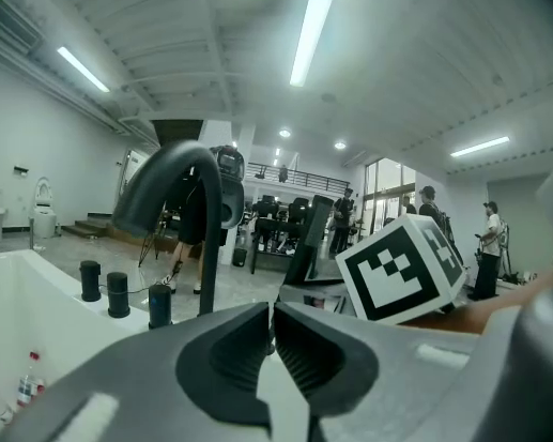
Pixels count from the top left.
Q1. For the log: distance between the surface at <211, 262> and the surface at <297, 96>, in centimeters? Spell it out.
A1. two hundred ninety-eight centimetres

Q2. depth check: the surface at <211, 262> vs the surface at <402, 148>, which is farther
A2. the surface at <402, 148>

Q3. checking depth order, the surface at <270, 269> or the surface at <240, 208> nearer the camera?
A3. the surface at <240, 208>

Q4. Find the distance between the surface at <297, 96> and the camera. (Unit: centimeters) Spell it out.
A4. two hundred twenty-eight centimetres

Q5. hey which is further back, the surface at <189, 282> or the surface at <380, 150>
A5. the surface at <380, 150>

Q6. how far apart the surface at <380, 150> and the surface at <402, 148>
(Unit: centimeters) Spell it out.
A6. sixty-five centimetres

